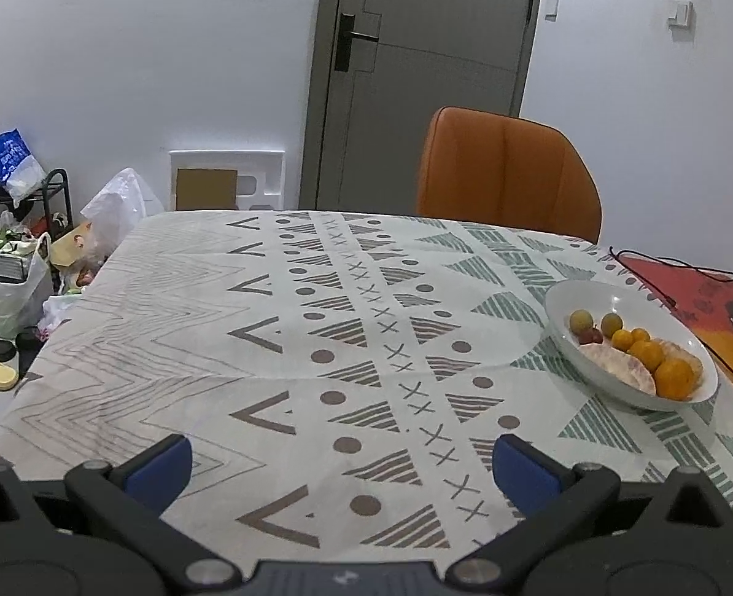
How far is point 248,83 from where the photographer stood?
160.1 centimetres

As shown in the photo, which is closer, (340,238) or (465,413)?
(465,413)

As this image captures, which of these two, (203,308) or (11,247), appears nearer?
(203,308)

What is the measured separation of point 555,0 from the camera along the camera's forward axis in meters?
1.466

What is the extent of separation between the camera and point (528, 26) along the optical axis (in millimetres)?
1638

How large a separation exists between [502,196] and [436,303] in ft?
2.019

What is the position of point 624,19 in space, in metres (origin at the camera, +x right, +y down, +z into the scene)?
(0.855, -0.932, 1.122)

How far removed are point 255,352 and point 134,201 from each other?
1.453 meters

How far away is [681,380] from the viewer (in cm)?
35.0

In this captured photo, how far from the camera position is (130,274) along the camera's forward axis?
43.7 cm

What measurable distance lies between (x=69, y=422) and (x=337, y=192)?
1722 mm

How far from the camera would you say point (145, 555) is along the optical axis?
57 millimetres

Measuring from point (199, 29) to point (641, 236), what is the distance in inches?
66.82

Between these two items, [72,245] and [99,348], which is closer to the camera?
[99,348]

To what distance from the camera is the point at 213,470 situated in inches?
9.83

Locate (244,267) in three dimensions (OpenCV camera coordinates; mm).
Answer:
(-130, -33, 477)

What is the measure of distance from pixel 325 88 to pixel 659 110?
121.5cm

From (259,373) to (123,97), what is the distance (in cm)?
169.8

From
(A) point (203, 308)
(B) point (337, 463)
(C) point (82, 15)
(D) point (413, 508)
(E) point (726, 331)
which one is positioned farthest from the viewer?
(C) point (82, 15)

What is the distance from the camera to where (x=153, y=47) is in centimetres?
143.5

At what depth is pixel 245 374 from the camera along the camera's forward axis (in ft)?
1.089

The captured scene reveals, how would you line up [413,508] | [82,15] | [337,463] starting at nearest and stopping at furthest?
[413,508] < [337,463] < [82,15]

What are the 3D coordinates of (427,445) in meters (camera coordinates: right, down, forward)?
(0.042, 0.100, 0.299)
